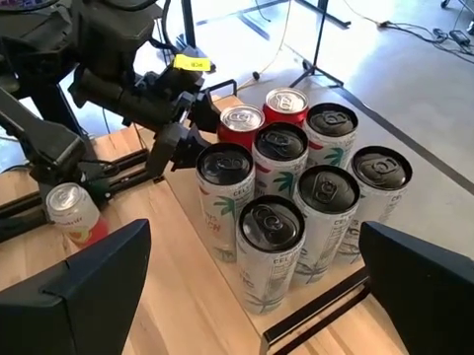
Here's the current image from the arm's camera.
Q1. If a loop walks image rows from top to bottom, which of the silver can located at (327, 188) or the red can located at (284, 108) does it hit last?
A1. the silver can

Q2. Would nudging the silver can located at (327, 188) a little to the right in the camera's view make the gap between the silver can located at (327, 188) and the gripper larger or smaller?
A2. larger

